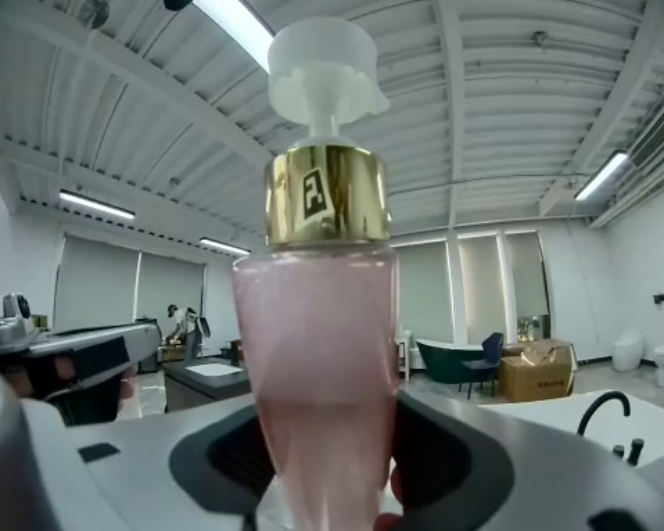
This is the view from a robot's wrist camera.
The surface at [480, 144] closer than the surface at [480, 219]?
yes

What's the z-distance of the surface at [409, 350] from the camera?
3.4 meters

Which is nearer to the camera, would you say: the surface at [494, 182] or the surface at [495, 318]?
the surface at [494, 182]

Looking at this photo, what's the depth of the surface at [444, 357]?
2.8 meters

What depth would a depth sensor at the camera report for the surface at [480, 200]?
3.1 meters

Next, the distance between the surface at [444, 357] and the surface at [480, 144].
3.0 meters

